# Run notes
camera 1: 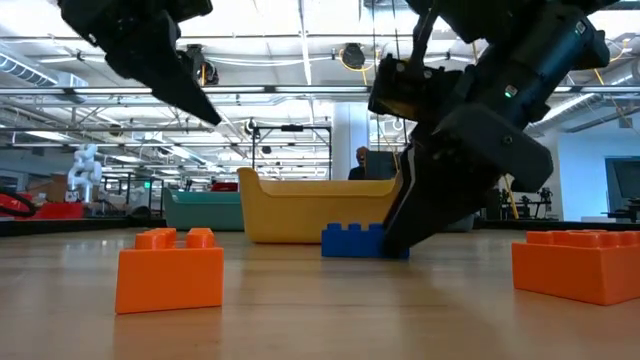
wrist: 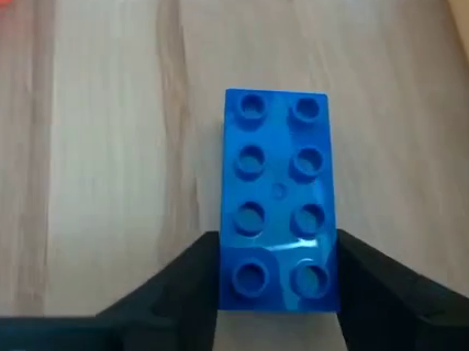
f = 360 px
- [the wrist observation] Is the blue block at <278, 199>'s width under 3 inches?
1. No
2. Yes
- 2.
